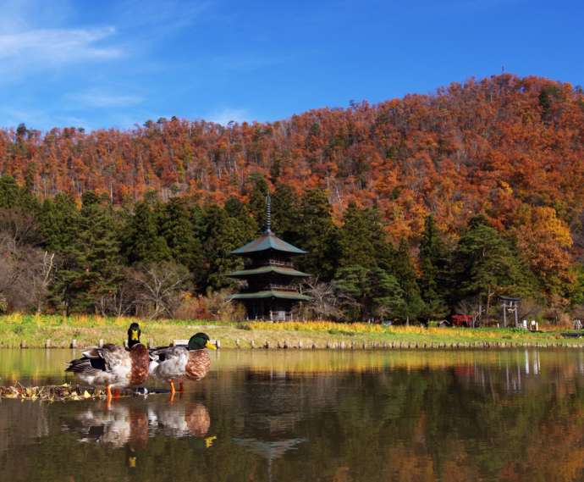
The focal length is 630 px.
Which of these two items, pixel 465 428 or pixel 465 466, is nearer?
pixel 465 466

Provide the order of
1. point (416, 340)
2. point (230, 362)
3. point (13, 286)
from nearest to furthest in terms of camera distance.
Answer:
point (230, 362), point (416, 340), point (13, 286)

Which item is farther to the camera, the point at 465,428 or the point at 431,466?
the point at 465,428

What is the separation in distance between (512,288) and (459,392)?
43.6 metres

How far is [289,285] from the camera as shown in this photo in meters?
48.1

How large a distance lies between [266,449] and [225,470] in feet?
2.88

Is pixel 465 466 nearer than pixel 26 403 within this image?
Yes

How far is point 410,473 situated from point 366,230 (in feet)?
160

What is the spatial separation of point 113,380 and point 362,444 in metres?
4.79

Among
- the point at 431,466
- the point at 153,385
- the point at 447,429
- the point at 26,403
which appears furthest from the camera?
the point at 153,385

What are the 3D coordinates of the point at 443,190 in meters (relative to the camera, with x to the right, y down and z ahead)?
(18.65, -6.23, 77.12)

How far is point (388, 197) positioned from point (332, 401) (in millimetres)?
69714

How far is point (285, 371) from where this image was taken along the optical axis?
52.5ft

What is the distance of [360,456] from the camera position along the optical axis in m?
6.21

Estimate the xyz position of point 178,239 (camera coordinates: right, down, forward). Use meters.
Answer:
(-9.89, -0.15, 54.56)

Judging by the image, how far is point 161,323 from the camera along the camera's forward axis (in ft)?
111

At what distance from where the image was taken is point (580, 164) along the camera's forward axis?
2992 inches

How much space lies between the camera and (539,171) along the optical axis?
2933 inches

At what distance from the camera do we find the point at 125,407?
9.31 metres

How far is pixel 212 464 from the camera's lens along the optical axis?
581cm

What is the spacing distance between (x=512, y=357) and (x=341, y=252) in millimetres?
28748

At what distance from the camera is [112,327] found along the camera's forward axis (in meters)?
28.6

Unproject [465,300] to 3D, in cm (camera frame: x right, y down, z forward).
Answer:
(1484, 505, 5359)
